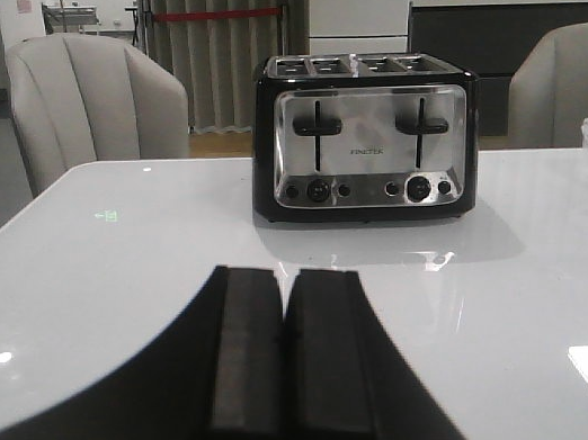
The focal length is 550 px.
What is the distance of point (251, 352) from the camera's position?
3.52 inches

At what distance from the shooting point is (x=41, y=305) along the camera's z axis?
50.5cm

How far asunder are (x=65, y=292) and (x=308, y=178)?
27.9 cm

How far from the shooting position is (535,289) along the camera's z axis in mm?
518

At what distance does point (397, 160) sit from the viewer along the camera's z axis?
2.064 feet

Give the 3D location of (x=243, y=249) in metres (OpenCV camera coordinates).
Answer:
(-0.055, 0.032, 0.606)

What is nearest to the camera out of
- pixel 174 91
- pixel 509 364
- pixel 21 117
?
pixel 509 364

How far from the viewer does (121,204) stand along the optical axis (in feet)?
2.43

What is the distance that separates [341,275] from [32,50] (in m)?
1.51

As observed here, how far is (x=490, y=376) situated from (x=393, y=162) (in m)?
0.29

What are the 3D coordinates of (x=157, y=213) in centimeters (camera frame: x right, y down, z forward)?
(-17.6, -0.9, 70.8)

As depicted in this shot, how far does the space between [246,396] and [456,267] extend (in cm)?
51.0

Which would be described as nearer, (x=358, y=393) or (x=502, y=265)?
(x=358, y=393)

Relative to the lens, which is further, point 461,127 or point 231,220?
point 231,220

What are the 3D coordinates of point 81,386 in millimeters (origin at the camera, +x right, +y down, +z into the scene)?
(-151, 118, 402)

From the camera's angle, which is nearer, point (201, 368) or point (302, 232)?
point (201, 368)

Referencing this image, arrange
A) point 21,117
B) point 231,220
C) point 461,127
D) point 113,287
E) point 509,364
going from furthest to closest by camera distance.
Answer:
point 21,117 > point 231,220 > point 461,127 > point 113,287 > point 509,364

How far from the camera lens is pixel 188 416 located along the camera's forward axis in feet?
0.23

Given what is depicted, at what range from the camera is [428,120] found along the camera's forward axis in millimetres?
608

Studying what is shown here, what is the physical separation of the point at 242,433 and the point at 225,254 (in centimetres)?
52.3

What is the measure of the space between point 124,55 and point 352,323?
162.5 centimetres

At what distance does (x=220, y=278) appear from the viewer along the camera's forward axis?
11.0cm

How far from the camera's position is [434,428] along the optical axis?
0.07 metres
